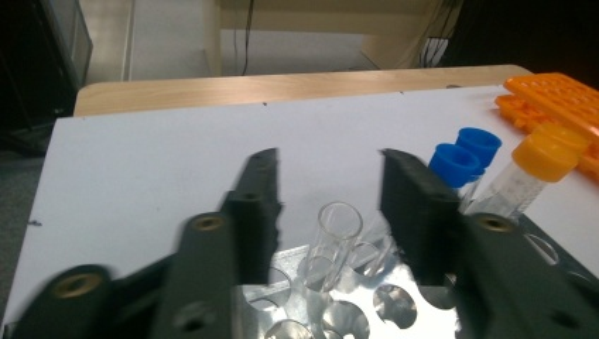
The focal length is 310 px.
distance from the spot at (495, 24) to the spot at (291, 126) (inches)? distance from the spot at (495, 24) to the spot at (291, 126) is roughly 53 in
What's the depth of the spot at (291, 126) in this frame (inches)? The distance from the camera to the spot at (291, 126) is 13 in.
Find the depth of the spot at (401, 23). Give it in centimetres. The camera sees the spot at (401, 23) at a depth of 171 cm.
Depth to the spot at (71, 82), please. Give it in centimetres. From the lens, the spot at (71, 82) is about 120 cm away.
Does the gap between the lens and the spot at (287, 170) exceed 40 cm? No
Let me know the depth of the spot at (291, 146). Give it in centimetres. Looking through the camera, the spot at (291, 146) is about 31 cm away.
